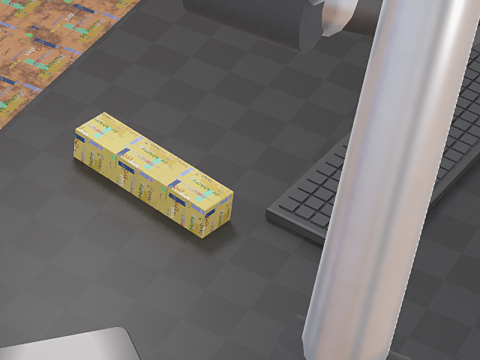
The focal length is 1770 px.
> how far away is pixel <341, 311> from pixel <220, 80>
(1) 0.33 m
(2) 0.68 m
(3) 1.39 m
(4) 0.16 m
2
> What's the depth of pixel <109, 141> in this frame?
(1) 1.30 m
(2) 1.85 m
2
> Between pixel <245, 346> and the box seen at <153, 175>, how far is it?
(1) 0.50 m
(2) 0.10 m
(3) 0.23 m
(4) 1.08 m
3
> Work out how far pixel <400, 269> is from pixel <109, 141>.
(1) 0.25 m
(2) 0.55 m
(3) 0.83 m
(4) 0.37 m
2
